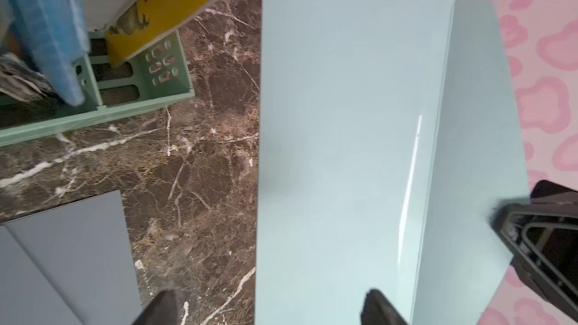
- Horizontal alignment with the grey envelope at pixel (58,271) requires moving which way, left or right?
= left
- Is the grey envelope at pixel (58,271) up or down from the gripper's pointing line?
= down
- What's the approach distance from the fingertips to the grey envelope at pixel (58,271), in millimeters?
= 127
